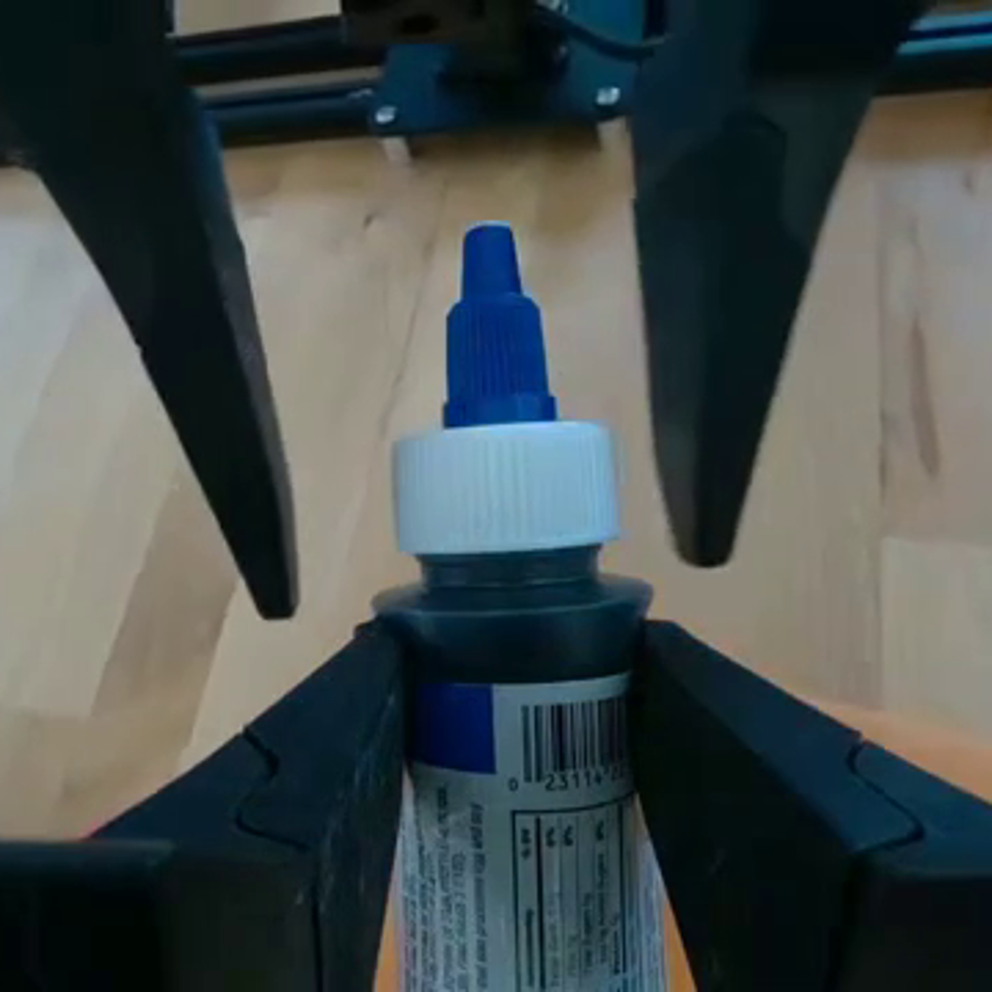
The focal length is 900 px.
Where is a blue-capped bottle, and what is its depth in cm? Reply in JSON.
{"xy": [530, 891], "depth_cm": 9.6}
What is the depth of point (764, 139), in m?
0.101
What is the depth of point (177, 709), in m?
0.345
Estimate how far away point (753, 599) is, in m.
0.303
